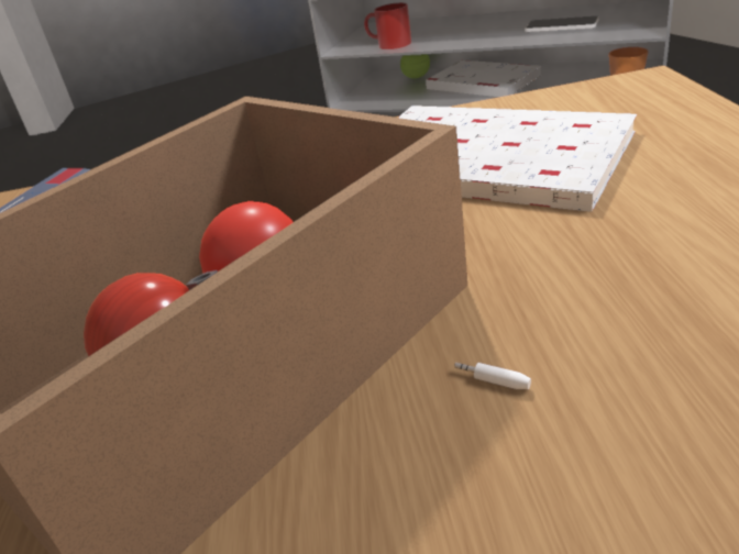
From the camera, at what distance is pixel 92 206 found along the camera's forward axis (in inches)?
16.96

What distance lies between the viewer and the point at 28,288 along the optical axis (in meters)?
0.411

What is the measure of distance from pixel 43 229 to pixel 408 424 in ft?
0.862

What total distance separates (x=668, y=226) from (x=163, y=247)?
377 mm

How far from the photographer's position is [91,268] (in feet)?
1.451

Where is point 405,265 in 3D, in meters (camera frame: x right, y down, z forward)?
(0.022, -0.007, 0.398)

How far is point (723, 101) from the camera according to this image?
26.12 inches

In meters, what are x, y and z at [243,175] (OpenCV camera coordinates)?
(-0.103, -0.083, 0.525)

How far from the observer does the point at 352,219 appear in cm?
34.7

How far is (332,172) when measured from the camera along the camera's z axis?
1.582ft

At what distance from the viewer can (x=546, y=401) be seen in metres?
0.365

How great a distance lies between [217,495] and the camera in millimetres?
323

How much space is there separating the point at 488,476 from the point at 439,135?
0.643 feet

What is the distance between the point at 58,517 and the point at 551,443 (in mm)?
236

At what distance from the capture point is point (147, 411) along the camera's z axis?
275mm

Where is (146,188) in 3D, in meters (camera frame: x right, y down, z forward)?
(-0.161, -0.064, 0.459)

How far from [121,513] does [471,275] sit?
28.9 cm
